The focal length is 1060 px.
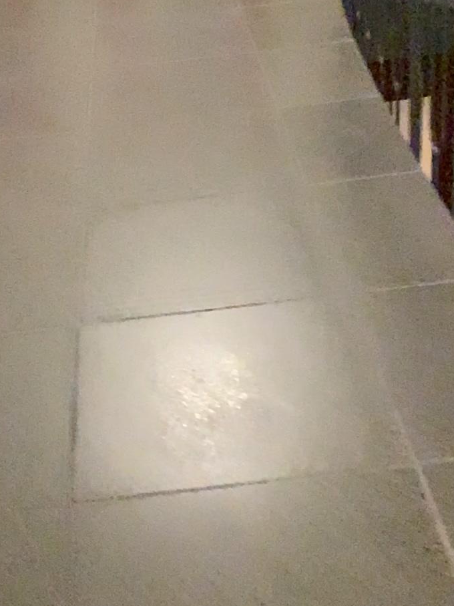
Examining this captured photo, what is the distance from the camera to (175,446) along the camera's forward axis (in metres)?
2.20

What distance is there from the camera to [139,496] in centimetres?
208

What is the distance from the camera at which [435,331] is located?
8.15 feet

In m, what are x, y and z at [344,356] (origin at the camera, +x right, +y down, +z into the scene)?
(0.27, 0.12, 2.43)

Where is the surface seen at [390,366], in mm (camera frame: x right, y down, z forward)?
(364, 141, 2382)

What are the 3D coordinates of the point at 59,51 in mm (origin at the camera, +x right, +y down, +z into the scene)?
(-734, -1106, 4649)

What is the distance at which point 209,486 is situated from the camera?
2.09 metres

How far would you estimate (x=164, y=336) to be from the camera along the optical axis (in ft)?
8.41

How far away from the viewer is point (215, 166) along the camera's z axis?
3434 millimetres

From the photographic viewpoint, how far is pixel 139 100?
4.02 metres

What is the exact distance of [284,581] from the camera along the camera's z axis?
186cm

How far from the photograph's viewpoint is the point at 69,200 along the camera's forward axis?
3.29m
